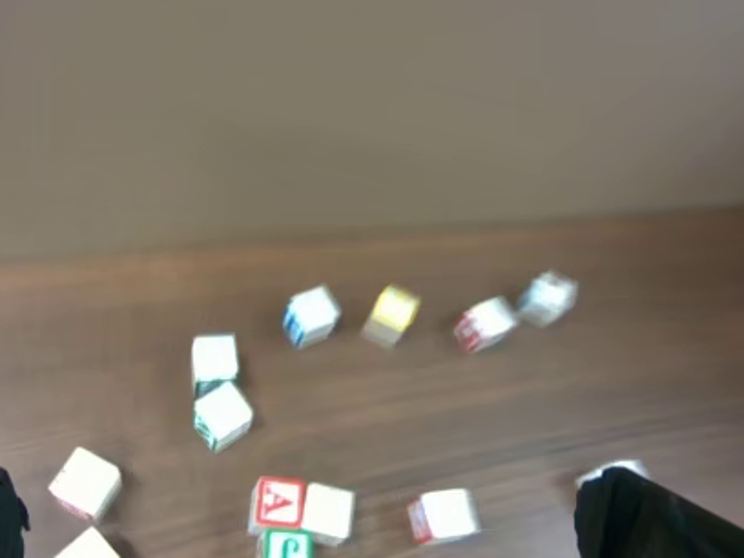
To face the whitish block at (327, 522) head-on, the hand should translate 1 cm right and 22 cm down.
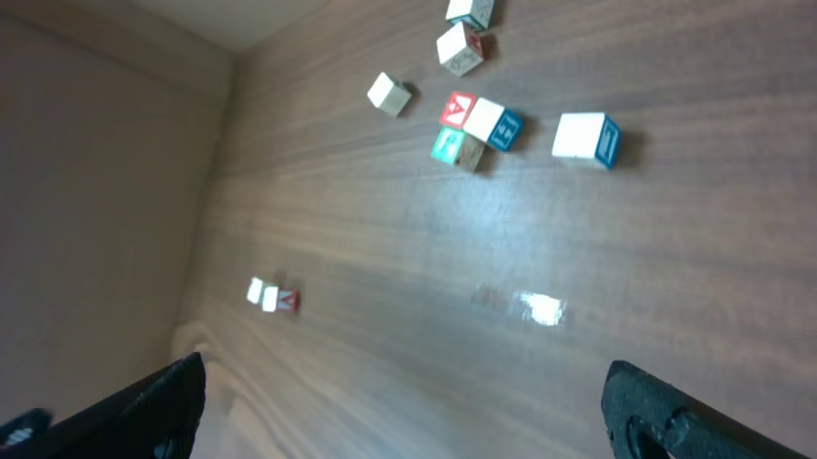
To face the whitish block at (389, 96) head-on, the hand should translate 2 cm left and 2 cm up.
